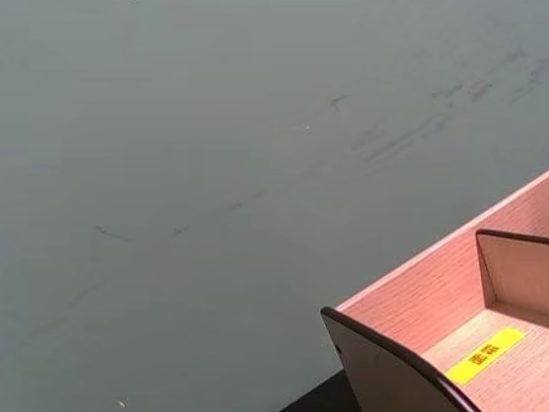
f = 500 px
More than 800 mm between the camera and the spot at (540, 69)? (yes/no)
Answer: no
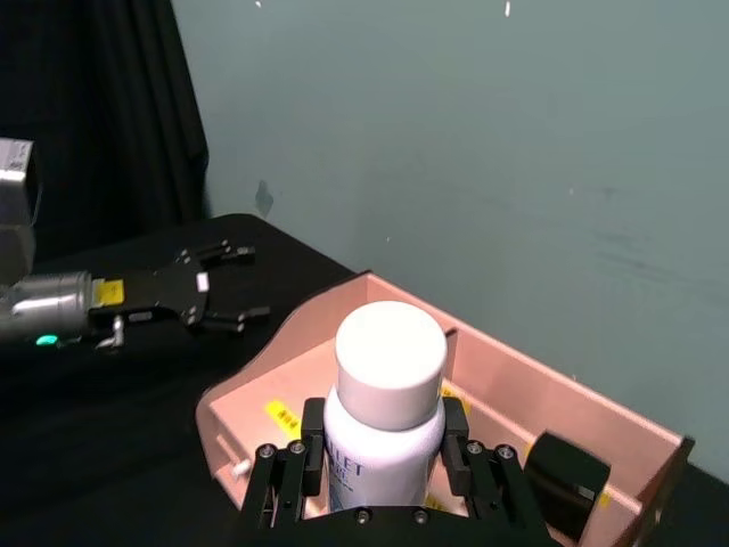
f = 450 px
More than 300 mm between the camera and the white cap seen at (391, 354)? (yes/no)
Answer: no
